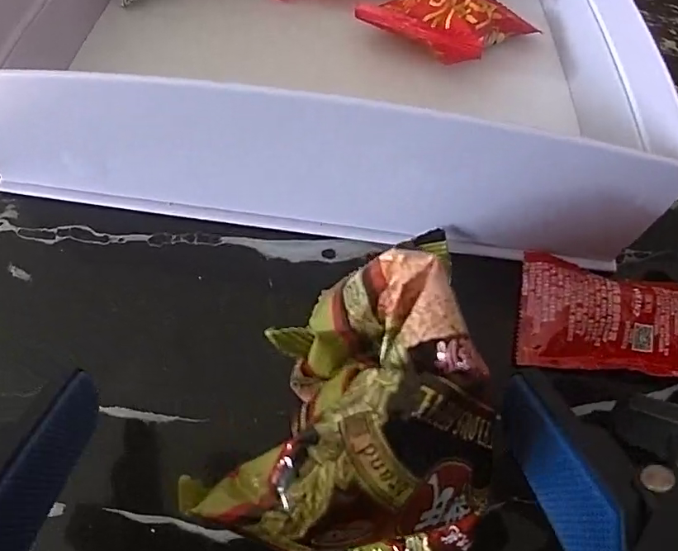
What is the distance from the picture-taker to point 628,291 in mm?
153

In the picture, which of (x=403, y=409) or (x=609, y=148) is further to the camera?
(x=609, y=148)

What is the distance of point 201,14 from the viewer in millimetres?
195

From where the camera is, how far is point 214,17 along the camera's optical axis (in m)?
0.195

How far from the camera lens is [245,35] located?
192mm

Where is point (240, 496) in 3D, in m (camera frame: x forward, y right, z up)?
(0.076, -0.015, -0.036)

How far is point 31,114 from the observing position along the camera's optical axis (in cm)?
11.7

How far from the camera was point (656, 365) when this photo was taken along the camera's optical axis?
14.7 centimetres

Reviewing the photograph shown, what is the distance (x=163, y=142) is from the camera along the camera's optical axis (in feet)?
0.412

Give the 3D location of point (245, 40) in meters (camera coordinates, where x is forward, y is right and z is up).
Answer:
(0.191, -0.038, 0.097)

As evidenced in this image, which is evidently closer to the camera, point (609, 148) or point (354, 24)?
point (609, 148)

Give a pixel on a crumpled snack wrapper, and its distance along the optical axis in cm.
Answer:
(376, 436), 7.7 cm

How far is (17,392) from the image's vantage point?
129 mm

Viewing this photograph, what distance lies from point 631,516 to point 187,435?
11.0 cm

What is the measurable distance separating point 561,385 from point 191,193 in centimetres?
13.0

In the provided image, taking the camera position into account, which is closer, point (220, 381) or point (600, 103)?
point (220, 381)

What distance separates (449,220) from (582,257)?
0.054 meters

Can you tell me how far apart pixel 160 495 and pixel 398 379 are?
84mm
